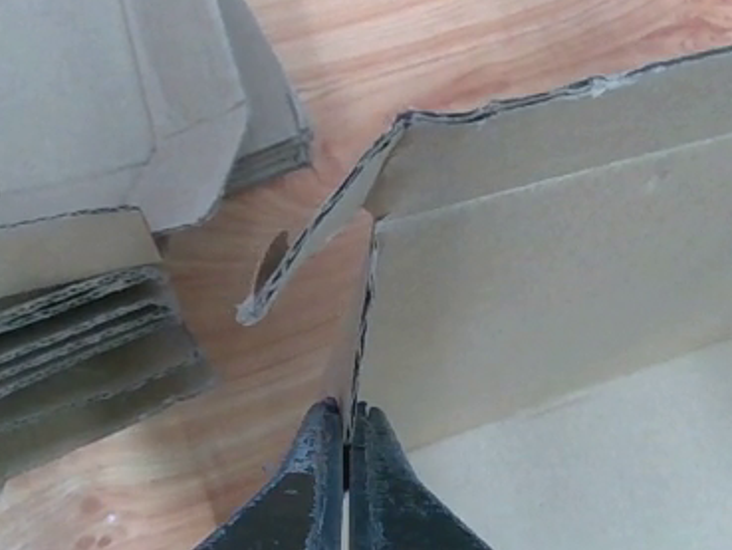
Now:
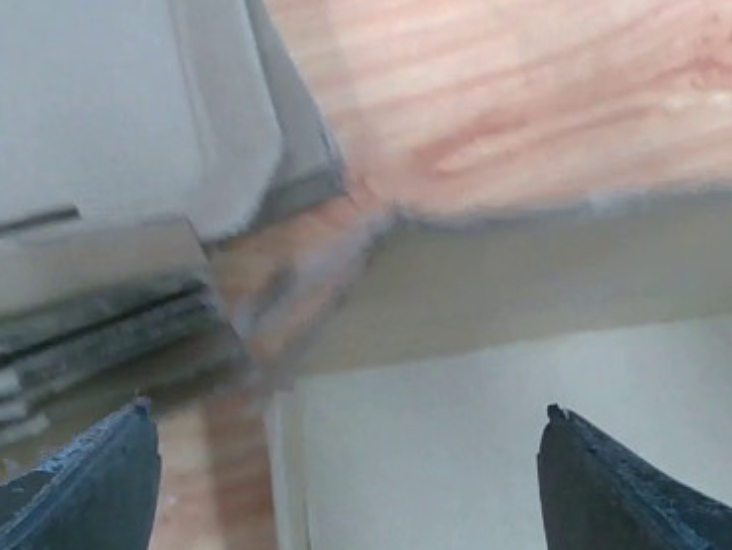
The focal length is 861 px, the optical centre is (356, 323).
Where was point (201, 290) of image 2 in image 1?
[150, 287]
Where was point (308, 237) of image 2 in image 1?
[269, 216]
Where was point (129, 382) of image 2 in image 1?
[64, 396]
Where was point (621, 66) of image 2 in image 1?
[608, 24]
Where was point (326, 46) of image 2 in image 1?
out of view
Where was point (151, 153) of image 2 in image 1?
[85, 118]
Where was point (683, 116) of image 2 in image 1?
hidden
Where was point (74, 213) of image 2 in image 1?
out of view
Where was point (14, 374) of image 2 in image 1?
out of view
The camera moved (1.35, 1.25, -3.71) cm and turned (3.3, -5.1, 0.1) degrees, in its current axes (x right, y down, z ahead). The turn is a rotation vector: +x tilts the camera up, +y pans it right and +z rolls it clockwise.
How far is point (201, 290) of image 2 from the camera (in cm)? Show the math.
Match in image 1: (150, 287)
Lens distortion: small
With the camera's turn undone = (150, 287) rotated by (-3.3, 5.1, -0.1) degrees = (230, 337)
Disparity in y = 337 − 290 = 47 px
Pixels from centre = 337 − 323 = 14 px
Depth = (focal length × move down − pixels from centre × move ahead) ÷ disparity = (861 × 1.25 − 14 × (-3.71)) ÷ 47 = (1076.25 − (-51.94)) ÷ 47 = 1128.19 ÷ 47 = 24.0 cm
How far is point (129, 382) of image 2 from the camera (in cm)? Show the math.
Match in image 1: (64, 396)
Lens distortion: small
With the camera's turn undone = (64, 396) rotated by (-3.3, 5.1, -0.1) degrees = (146, 444)
Disparity in y = 444 − 382 = 62 px
Pixels from centre = 444 − 323 = 121 px
Depth = (focal length × move down − pixels from centre × move ahead) ÷ disparity = (861 × 1.25 − 121 × (-3.71)) ÷ 62 = (1076.25 − (-448.91)) ÷ 62 = 1525.16 ÷ 62 = 24.6 cm
